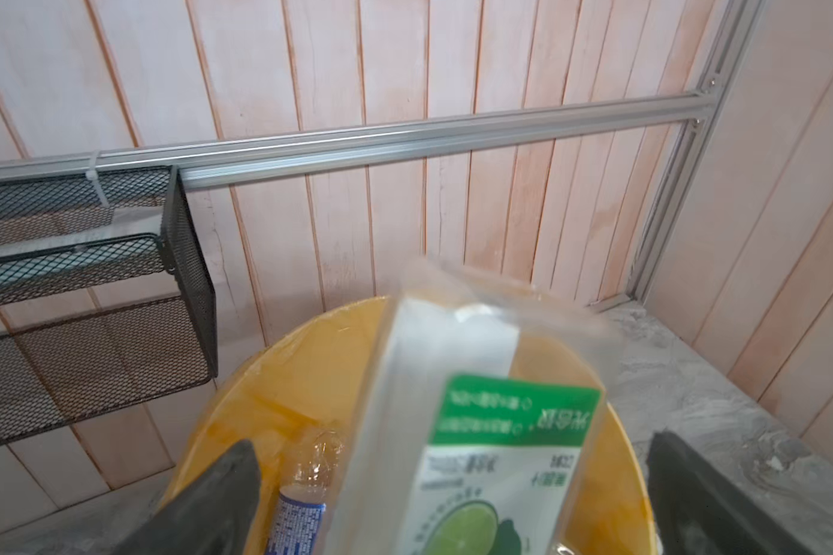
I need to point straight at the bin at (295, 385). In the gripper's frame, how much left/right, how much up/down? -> 12.0 centimeters to the left and 15.5 centimeters down
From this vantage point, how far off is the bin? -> 31.4 centimeters
